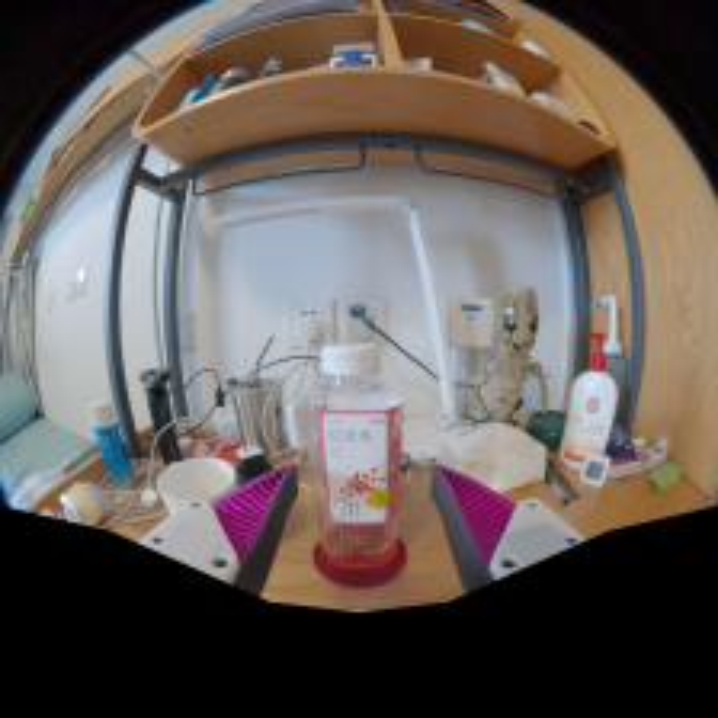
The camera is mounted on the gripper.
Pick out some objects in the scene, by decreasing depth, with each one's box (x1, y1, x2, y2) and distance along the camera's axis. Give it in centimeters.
- dark green container: [526, 410, 567, 452], 38.1 cm
- metal cup: [228, 378, 285, 455], 36.3 cm
- white desk lamp: [215, 196, 455, 423], 36.1 cm
- robot figurine: [478, 288, 548, 430], 33.2 cm
- white tissue pack: [436, 423, 548, 494], 29.3 cm
- white pump bottle: [558, 333, 619, 471], 26.2 cm
- white bowl: [157, 458, 237, 513], 22.2 cm
- red round coaster: [314, 538, 407, 587], 18.4 cm
- clear plastic bottle: [308, 343, 404, 587], 17.6 cm

